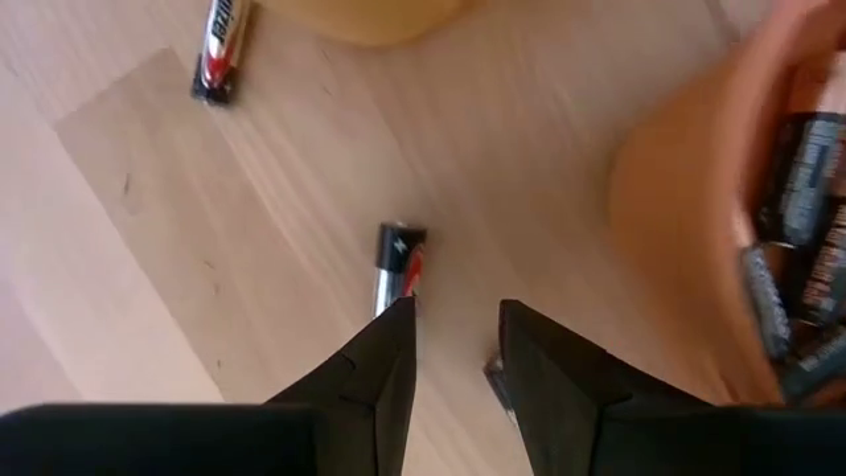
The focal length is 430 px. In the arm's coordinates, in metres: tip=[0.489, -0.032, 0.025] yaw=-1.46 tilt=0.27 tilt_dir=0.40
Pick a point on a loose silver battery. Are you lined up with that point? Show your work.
Loose silver battery: pixel (397, 269)
Where the gripper would land: (465, 295)
Error right in the image ≈ -0.020 m
Error up in the image ≈ 0.010 m
Image right, in the arm's axes = (cos(yaw), sin(yaw)) = (cos(-1.46), sin(-1.46)) = (0.111, -0.994)
Image up, in the arm's axes = (-sin(yaw), cos(yaw)) = (0.994, 0.111)
Move = error right · image right + error up · image up = -0.020 · (0.111, -0.994) + 0.010 · (0.994, 0.111) = (0.008, 0.021) m
Goal = tip + move = (0.489, -0.032) + (0.008, 0.021) = (0.497, -0.011) m
Length of the move = √(0.008² + 0.021²) = 0.022 m
Lined up (within 0.02 m)? 0.022 ≥ 0.02, so no
